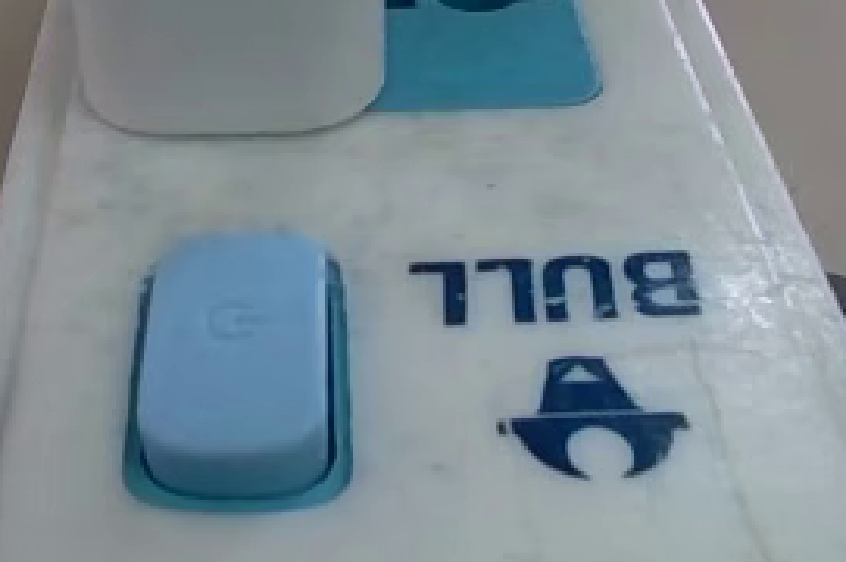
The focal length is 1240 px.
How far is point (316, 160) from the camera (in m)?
0.086
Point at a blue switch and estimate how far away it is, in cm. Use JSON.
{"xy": [235, 429], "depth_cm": 6.6}
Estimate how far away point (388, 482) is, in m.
0.067
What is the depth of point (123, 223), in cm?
8.2
